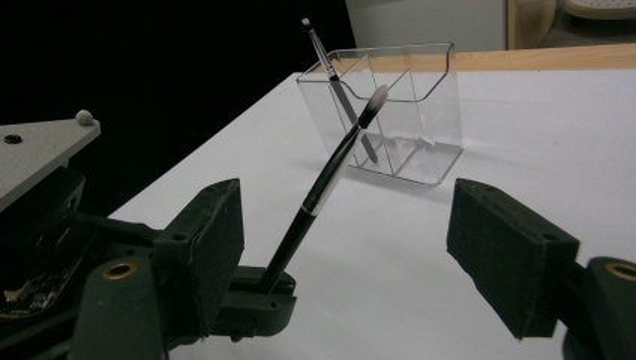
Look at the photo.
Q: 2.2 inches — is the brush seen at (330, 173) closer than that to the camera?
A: No.
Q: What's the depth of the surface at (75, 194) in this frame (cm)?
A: Depth: 13.9 centimeters.
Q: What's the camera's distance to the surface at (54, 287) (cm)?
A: Looks like 13.2 centimeters.
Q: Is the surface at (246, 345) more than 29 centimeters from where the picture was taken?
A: No.
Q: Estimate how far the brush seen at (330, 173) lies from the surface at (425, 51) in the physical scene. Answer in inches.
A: It comes to 7.7 inches.
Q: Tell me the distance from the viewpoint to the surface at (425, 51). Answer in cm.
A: That's 26.5 centimeters.
